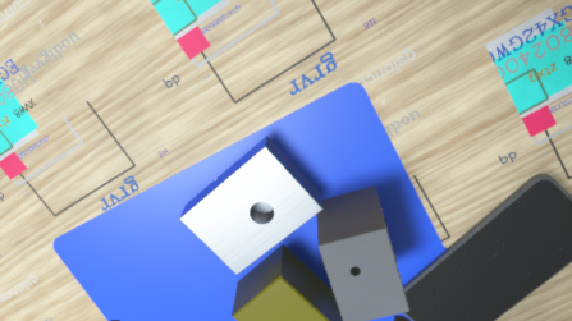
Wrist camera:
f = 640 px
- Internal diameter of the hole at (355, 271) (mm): 7
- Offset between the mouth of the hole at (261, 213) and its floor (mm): 20
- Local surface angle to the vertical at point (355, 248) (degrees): 90
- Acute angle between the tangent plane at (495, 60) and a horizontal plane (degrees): 0
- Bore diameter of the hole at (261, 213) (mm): 17
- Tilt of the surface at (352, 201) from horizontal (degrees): 90
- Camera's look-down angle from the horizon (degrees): 70
